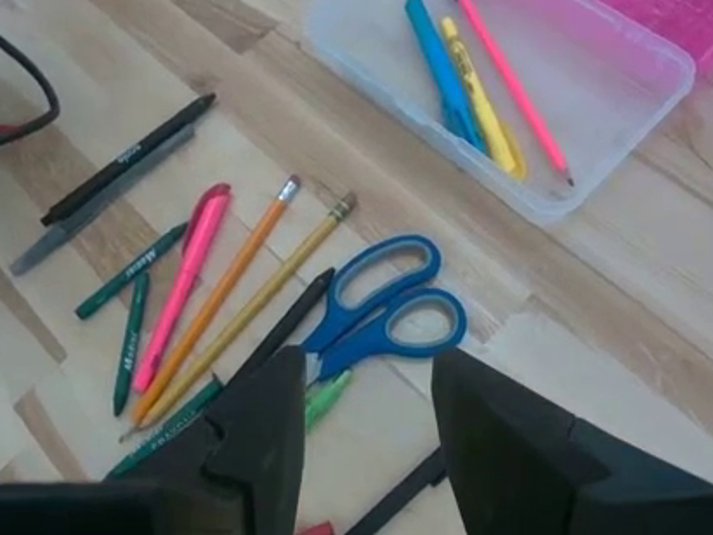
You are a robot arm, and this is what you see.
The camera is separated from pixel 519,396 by 0.084 m.
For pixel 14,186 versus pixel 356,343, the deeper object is pixel 14,186.
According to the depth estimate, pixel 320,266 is 0.345 m from the camera.
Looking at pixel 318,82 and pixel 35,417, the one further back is pixel 318,82.
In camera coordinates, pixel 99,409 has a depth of 0.319 m.
